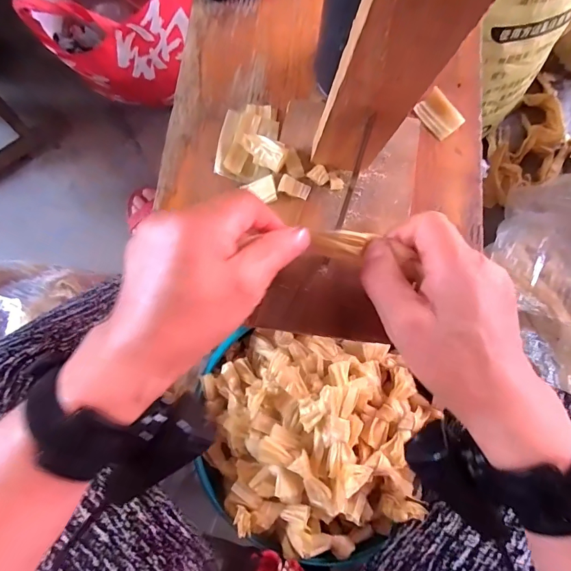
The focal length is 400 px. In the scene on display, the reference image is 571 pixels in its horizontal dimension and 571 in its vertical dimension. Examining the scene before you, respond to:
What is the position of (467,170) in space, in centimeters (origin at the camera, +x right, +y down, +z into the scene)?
(13.7, -8.7, 30.0)

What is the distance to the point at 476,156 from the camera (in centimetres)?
30.2

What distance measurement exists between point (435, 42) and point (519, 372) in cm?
15.8

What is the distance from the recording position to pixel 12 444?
0.189 metres

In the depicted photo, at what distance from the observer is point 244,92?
0.309 m

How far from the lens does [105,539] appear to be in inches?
12.53

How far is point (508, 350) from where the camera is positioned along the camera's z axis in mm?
203

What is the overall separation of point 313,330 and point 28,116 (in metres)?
0.769

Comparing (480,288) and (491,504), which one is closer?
(480,288)

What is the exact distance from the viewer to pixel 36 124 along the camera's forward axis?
0.750 m

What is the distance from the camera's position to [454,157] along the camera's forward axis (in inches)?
11.85

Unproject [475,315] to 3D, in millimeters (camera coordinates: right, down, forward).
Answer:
(93, 15, 194)

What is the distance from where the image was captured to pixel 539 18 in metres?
0.529

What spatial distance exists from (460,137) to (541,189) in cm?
44.9

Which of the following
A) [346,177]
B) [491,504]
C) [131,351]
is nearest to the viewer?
[131,351]

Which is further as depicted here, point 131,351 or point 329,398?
point 329,398

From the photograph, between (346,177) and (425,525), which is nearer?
(346,177)

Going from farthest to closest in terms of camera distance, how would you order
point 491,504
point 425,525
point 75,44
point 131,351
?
point 75,44
point 425,525
point 491,504
point 131,351

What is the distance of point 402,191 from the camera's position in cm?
28.4

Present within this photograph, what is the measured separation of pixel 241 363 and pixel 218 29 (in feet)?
1.012

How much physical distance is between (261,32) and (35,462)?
33.0 centimetres

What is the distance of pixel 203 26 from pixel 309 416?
0.345 metres

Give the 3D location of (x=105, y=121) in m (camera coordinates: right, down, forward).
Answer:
(-0.343, -0.313, 0.761)
